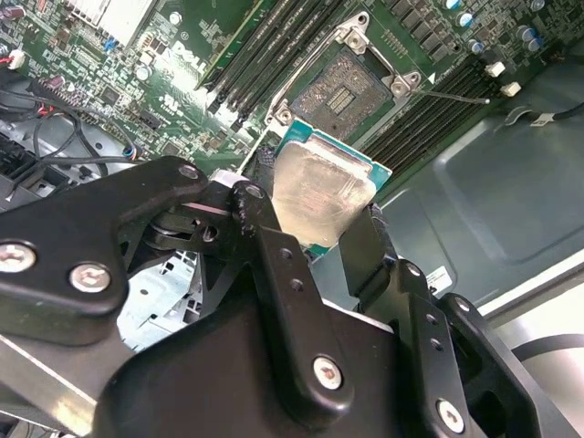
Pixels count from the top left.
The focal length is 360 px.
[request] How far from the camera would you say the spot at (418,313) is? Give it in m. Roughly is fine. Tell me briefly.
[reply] The spot at (418,313) has a depth from the camera of 0.09m.
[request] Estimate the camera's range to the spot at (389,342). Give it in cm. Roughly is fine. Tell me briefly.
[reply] The range from the camera to the spot at (389,342) is 9cm.
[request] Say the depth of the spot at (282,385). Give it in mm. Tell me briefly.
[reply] The camera is separated from the spot at (282,385) by 61mm.
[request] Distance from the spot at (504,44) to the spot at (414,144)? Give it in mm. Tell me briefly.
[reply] The actual distance between the spot at (414,144) and the spot at (504,44) is close to 87mm.
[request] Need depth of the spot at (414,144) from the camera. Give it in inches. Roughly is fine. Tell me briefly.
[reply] From where the picture was taken, the spot at (414,144) is about 11in away.
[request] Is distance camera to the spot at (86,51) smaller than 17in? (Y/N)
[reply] Y
